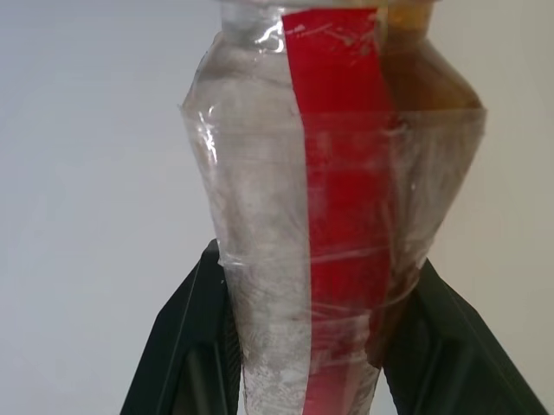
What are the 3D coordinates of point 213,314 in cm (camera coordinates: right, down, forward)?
(-1.2, 2.0, 6.4)

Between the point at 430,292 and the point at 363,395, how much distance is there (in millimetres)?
31

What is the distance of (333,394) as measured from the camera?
7.6 centimetres

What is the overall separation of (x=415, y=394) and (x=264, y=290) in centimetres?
3.6

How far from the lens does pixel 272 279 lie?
0.218 feet

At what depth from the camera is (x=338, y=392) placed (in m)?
0.076

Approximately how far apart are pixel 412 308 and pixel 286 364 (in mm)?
29

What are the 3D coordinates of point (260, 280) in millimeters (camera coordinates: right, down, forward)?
(-3, 14, 67)

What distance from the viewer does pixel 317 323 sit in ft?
0.222

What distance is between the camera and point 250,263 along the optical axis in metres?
0.067

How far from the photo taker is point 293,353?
0.233ft

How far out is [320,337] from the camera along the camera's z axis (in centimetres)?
6.9

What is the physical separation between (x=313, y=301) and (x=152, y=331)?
31 mm

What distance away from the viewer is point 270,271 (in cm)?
6.6
